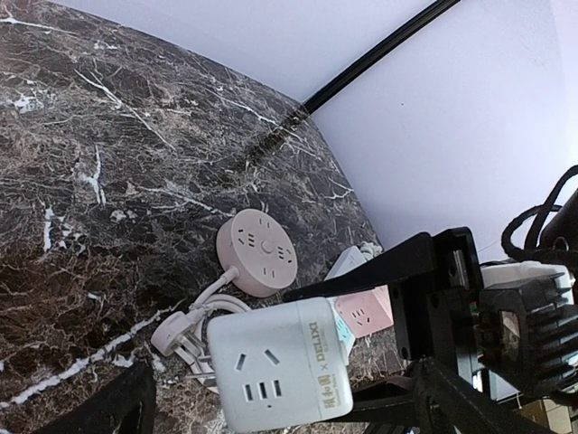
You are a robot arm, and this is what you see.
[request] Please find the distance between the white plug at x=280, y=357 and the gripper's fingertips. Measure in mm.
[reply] 30 mm
